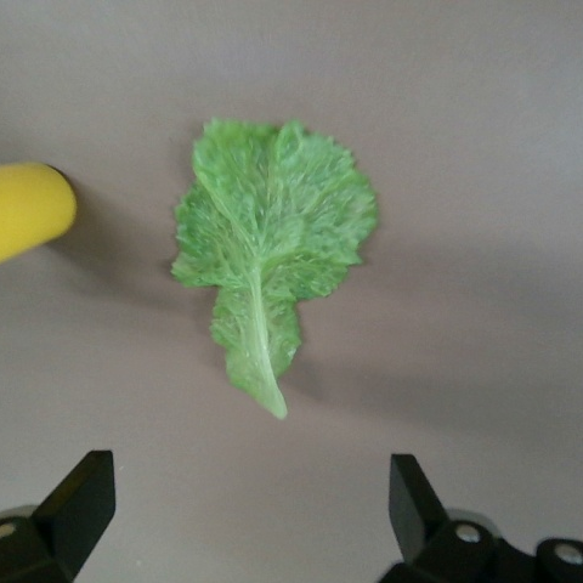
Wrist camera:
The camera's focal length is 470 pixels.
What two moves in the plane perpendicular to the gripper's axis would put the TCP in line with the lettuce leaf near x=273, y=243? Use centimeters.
0.4 centimeters to the right; 7.5 centimeters up

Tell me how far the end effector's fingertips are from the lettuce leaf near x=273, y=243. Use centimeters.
approx. 14.4 centimeters

